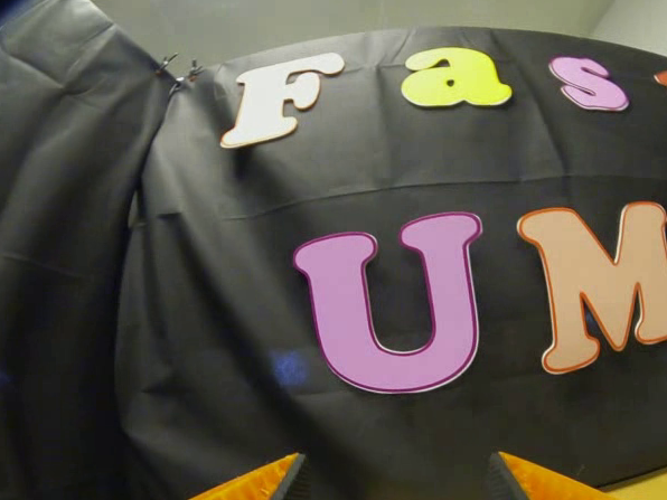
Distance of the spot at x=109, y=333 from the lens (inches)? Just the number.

23.7

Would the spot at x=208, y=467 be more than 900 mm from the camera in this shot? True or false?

false

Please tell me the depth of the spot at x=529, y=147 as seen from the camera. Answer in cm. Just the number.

59.2

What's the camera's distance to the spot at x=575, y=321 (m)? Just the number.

0.470

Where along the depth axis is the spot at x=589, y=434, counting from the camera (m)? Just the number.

0.421

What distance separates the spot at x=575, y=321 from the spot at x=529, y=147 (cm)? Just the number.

38.3

